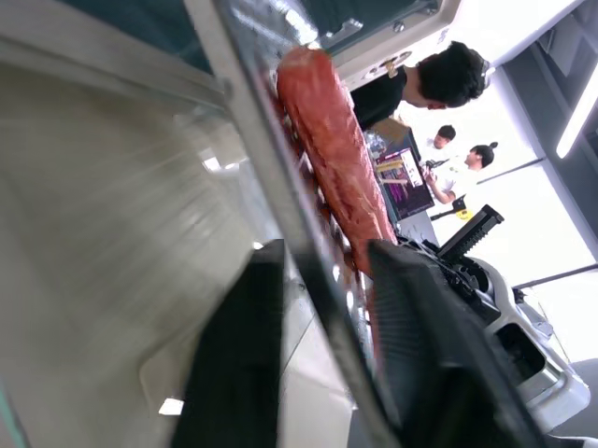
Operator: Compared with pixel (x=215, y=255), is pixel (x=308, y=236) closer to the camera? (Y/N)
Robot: Y
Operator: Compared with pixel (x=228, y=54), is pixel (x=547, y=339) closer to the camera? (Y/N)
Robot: N
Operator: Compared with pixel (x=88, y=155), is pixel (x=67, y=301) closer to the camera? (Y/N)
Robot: Y
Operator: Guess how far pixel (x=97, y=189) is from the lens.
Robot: 176 mm.
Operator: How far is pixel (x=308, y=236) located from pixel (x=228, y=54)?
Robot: ~37 mm
